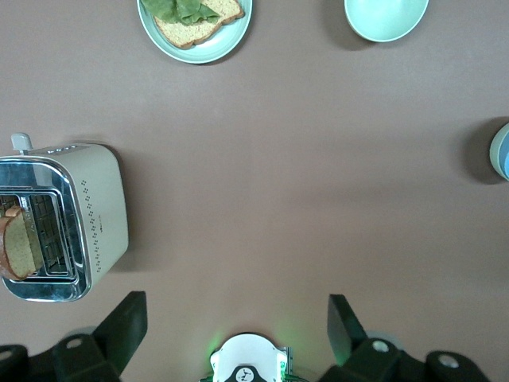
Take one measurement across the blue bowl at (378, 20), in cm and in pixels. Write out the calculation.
Physical size ≈ 11.5 cm
Edges: (348, 21), (419, 21)
Apparent size = 419 - 348 = 71 px
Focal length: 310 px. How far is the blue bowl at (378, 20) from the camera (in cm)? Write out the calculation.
Distance from the camera = focal length · physical size / apparent size = 310 · 11.5 / 71 = 50.2 cm
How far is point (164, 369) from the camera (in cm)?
77.6
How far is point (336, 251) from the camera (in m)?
0.675
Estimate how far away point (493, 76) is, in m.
0.570
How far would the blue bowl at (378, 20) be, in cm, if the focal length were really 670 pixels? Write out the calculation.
Distance from the camera = focal length · physical size / apparent size = 670 · 11.5 / 71 = 108.5 cm
